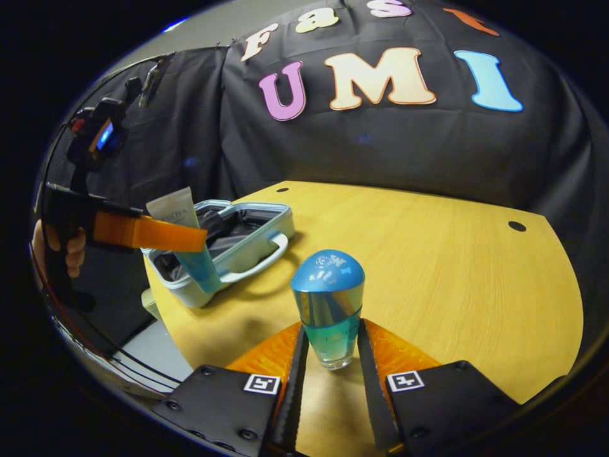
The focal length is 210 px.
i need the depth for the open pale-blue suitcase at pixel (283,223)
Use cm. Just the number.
45.1
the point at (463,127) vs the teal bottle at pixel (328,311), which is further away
point at (463,127)
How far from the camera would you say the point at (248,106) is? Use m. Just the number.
0.873
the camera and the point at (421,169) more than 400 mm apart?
Yes.
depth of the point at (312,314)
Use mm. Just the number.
103
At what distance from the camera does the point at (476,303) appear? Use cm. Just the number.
20.5
